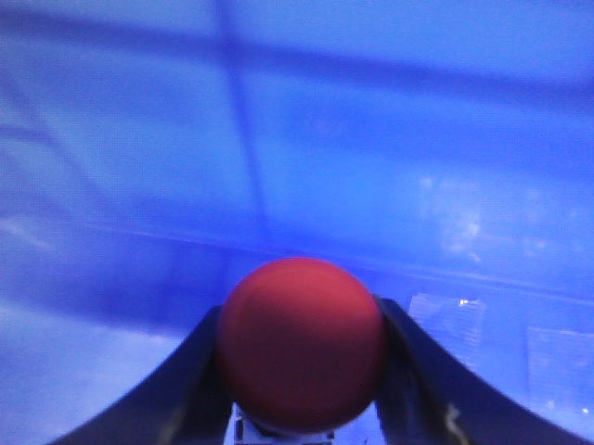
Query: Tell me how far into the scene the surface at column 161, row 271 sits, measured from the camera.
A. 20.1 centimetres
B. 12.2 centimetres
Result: A.
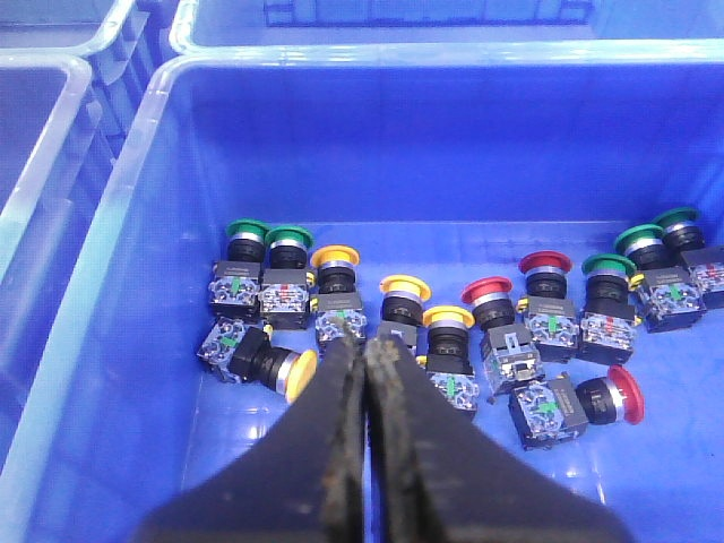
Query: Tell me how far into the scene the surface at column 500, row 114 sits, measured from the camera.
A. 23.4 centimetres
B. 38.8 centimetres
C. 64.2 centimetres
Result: B.
